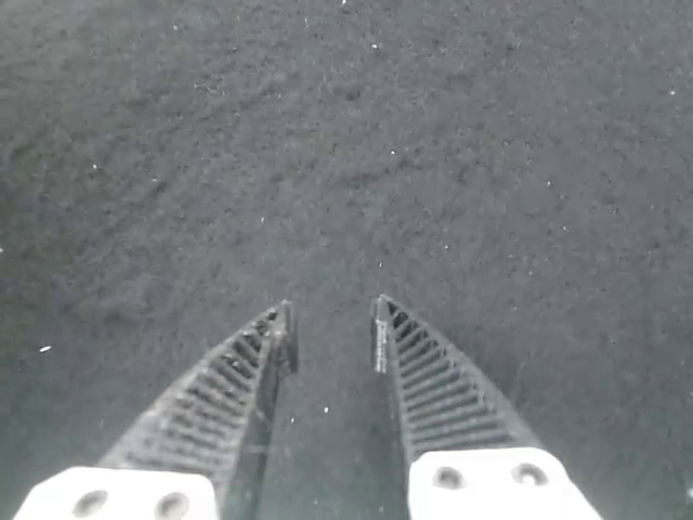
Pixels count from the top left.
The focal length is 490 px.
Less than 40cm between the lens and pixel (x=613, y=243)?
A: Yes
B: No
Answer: A
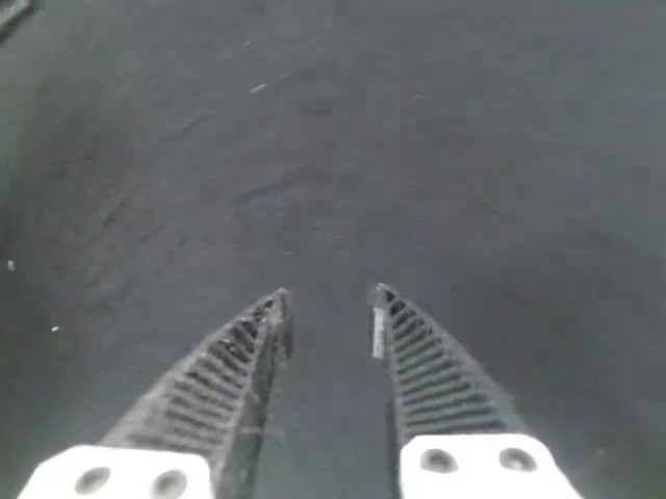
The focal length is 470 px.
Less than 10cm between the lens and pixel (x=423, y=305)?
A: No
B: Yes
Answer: A
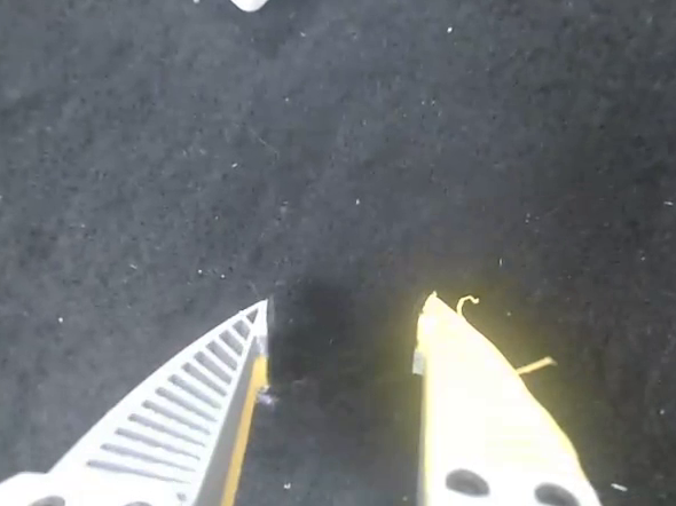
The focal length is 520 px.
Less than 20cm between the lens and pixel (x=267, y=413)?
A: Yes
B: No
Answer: A
